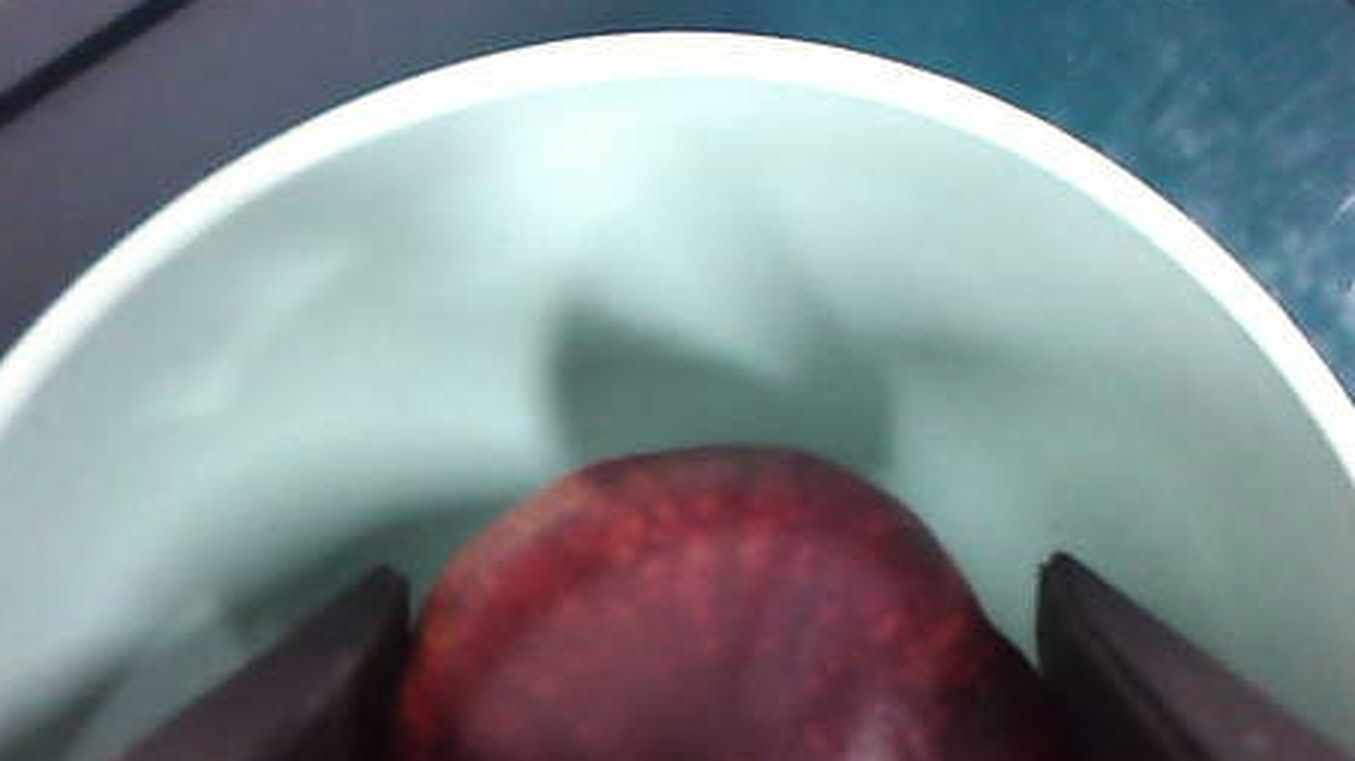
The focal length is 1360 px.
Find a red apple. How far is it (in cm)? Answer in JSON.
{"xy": [723, 744], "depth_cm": 9.1}
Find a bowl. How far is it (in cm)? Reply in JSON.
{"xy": [544, 259], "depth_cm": 13.4}
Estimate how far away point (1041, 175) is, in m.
0.119
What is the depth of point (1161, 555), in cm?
13.1
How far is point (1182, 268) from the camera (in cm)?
11.7
